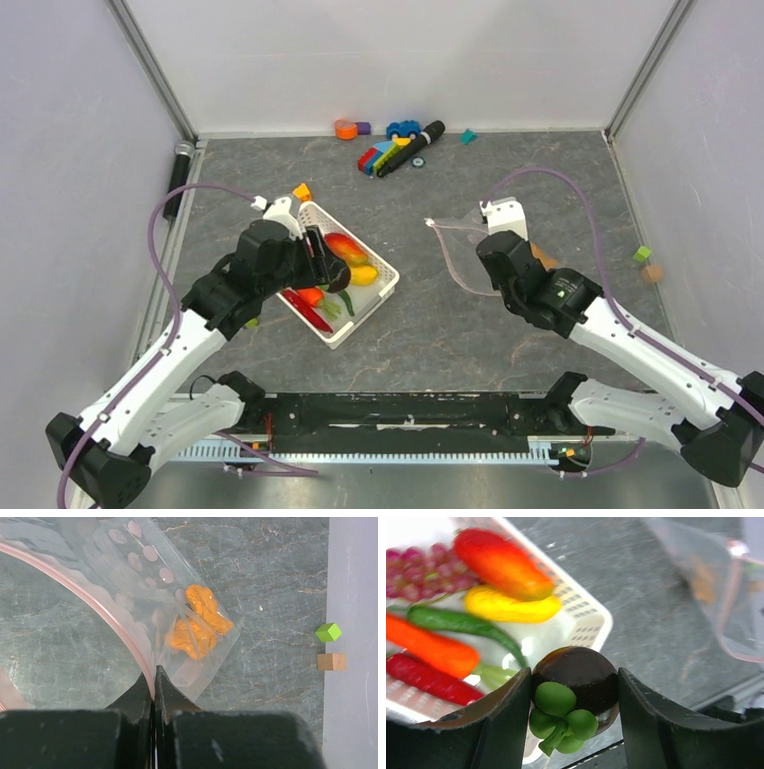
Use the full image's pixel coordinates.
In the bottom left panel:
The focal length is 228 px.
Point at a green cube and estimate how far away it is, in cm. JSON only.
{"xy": [328, 631], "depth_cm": 39.7}
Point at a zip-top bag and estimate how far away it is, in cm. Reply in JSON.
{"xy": [145, 569], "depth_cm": 33.7}
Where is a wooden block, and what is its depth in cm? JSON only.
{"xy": [331, 661], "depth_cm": 38.9}
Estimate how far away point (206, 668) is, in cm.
35.6
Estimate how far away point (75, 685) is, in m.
0.31
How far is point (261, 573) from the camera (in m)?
0.40
